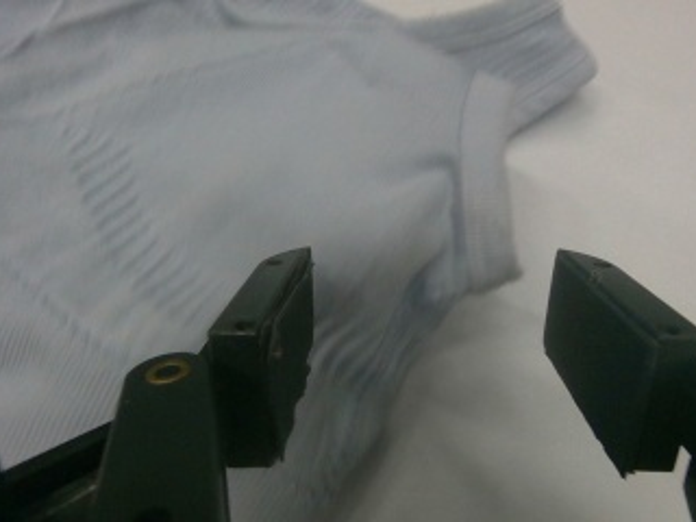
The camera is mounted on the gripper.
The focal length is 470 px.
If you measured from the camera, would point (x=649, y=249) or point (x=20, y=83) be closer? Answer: point (x=649, y=249)
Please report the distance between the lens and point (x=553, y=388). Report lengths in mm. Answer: 152
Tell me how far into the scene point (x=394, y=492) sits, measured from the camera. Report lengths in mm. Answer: 136
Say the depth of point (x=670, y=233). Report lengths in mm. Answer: 184
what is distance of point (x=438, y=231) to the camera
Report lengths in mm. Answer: 155
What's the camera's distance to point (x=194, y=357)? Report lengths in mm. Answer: 71
